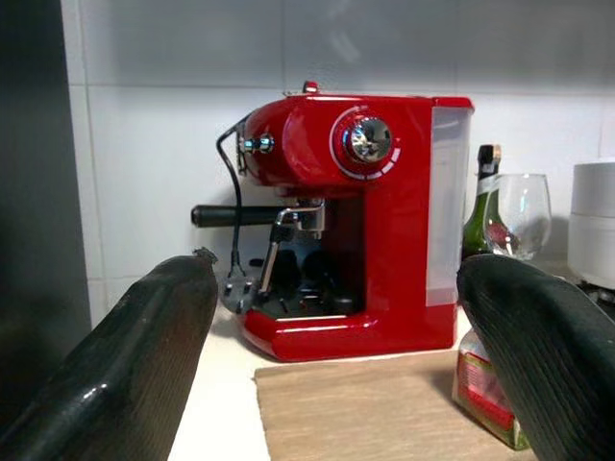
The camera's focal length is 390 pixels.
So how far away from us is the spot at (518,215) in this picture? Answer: 51.1 cm
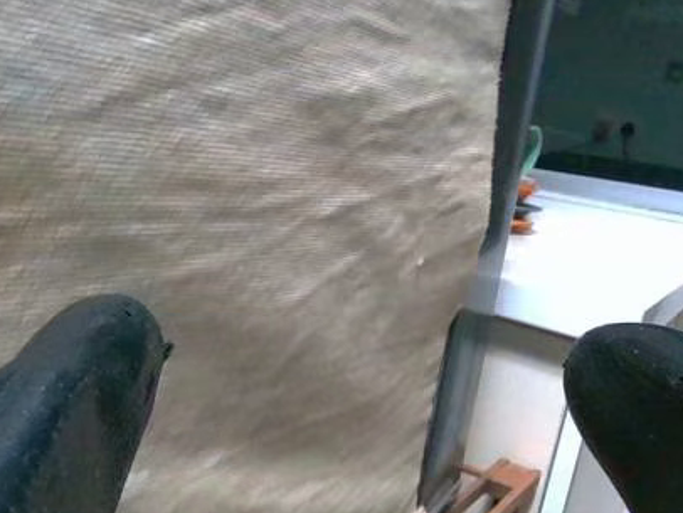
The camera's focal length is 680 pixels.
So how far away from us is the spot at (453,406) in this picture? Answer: 44.4 cm
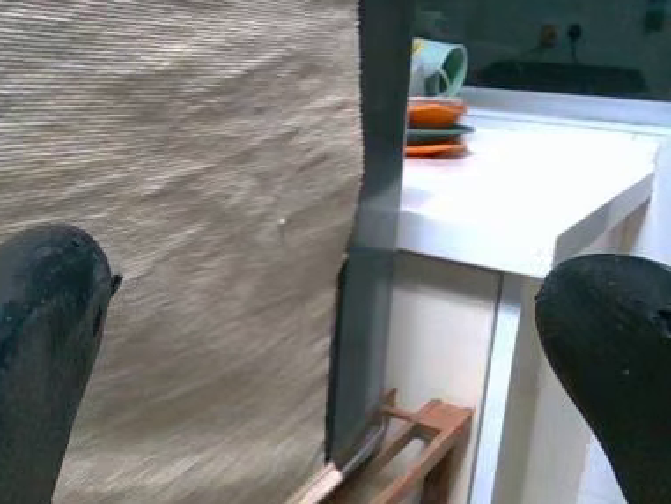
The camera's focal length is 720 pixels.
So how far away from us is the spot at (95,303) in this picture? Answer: 9.4 cm
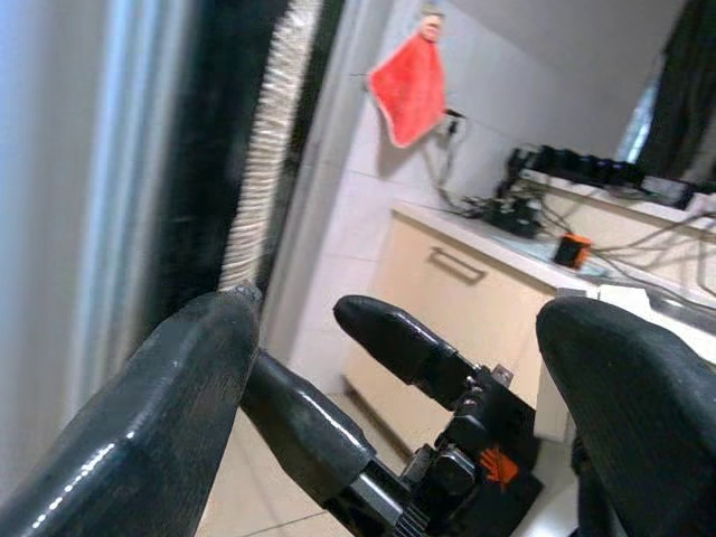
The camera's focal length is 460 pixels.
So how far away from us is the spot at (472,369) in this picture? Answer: 21.0 cm
